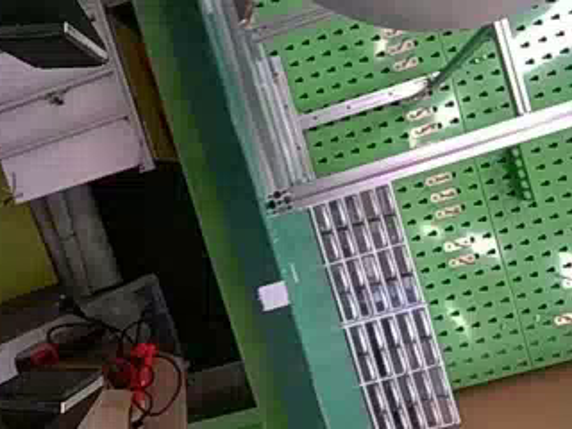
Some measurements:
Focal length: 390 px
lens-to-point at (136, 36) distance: 95.0 cm
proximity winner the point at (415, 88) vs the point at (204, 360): the point at (415, 88)
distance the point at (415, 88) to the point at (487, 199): 38.4 cm
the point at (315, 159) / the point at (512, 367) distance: 85.8 cm
